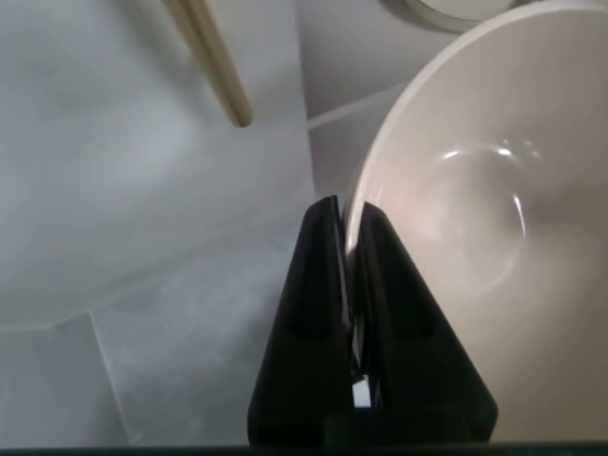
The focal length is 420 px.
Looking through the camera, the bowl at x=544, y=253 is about 6.3 inches away.
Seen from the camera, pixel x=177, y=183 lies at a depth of 11.4 inches.
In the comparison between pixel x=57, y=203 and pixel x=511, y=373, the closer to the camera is pixel x=511, y=373.
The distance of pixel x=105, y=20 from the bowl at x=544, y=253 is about 7.0 inches.
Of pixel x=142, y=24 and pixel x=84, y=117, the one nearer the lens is pixel x=142, y=24.
